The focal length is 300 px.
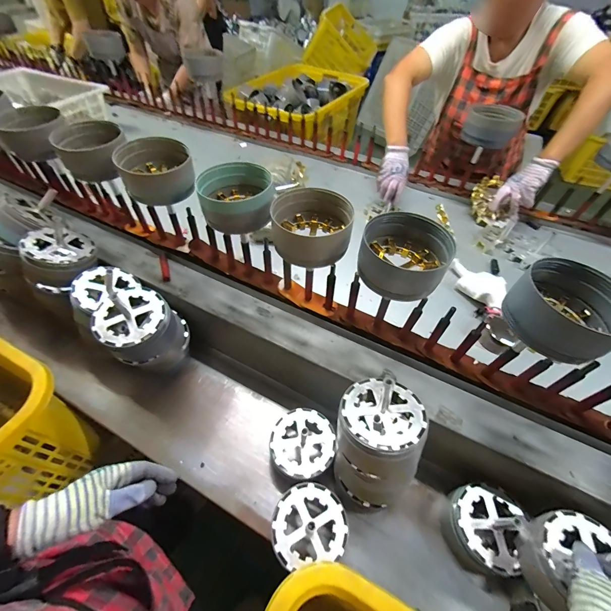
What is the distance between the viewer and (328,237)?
1.480 ft

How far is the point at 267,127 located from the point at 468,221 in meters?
0.812

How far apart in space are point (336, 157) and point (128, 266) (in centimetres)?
80.0

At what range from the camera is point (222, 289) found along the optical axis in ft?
2.229

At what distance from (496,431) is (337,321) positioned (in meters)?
0.344

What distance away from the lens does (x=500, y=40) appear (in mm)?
851

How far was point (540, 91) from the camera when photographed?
34.69 inches

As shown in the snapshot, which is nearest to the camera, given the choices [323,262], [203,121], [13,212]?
[323,262]

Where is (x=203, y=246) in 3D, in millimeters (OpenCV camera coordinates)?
(-246, -143, 729)

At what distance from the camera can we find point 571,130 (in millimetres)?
769

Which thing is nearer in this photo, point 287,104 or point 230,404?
point 230,404

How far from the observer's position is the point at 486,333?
630 mm

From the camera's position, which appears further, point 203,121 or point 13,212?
point 203,121

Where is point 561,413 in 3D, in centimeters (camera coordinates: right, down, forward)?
(44.0, 18.5, 51.7)

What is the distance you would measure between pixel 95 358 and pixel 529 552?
96.2cm

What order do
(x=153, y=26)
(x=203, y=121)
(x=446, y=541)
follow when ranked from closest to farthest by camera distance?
(x=446, y=541), (x=203, y=121), (x=153, y=26)

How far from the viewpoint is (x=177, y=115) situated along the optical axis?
129.4 centimetres

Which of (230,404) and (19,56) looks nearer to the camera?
(230,404)

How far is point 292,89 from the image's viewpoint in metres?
1.736

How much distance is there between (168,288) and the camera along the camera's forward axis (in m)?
0.705

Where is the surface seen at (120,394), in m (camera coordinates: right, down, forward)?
(-0.466, 0.225, 0.759)

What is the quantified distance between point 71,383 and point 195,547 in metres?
0.733

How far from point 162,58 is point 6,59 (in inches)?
34.30
